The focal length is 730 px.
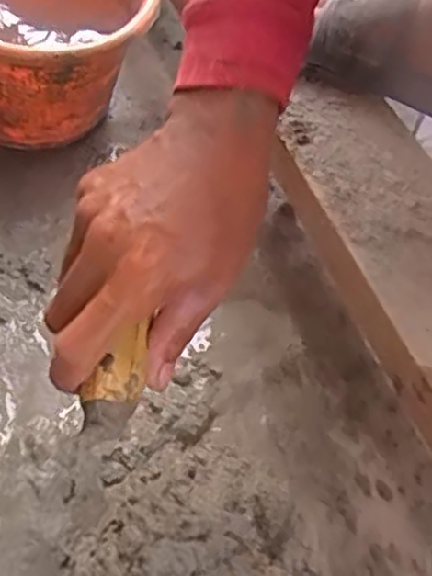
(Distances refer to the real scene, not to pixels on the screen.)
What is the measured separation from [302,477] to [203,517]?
5.40 inches

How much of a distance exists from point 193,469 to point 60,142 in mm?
367

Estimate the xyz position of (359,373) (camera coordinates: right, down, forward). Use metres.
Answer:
(0.121, 0.072, 0.645)

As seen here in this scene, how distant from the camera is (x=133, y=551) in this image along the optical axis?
436mm

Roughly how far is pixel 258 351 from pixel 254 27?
1.052ft

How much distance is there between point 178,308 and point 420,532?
0.311 m

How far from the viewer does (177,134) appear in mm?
366

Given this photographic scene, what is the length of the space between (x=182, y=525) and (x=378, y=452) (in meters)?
0.211

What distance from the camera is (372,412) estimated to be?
2.052ft

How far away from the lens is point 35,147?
2.347 feet

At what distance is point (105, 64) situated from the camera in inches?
24.77

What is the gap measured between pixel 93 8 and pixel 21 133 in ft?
0.527

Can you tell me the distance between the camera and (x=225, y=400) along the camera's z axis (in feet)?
1.944

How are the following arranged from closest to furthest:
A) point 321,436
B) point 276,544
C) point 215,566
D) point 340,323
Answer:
point 215,566, point 276,544, point 321,436, point 340,323

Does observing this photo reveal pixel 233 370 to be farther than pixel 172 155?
Yes

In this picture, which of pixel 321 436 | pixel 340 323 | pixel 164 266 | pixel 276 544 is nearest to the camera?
pixel 164 266

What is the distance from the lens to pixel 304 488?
57.6 centimetres

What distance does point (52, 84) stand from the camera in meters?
0.618

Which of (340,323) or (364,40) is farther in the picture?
(340,323)

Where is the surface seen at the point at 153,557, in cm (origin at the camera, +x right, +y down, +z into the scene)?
(-3.6, 15.2, 42.8)

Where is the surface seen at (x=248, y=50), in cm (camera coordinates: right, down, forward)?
(1.7, -12.2, 37.0)

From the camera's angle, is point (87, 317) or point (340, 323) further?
point (340, 323)

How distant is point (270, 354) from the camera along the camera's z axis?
2.072ft
